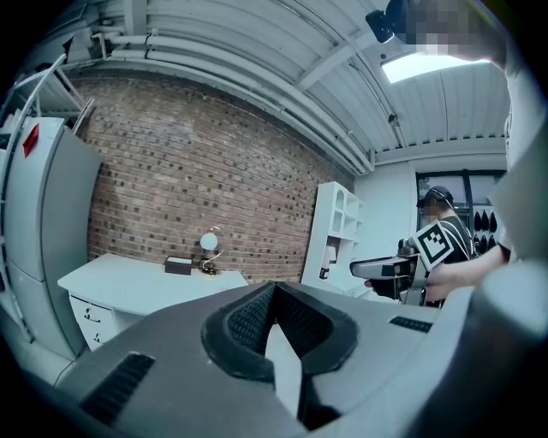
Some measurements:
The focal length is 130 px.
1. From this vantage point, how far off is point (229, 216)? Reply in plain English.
From the viewpoint of this photo, point (229, 216) is 3.7 ft away.
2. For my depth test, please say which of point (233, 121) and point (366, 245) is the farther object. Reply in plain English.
From the camera's viewpoint, the farther of point (233, 121) and point (366, 245) is point (366, 245).
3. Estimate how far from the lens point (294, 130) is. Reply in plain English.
The range from the camera to point (294, 130) is 5.0 ft.
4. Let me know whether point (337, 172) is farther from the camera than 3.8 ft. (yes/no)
Yes.
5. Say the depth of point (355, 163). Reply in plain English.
In this image, the depth of point (355, 163) is roughly 6.2 ft.
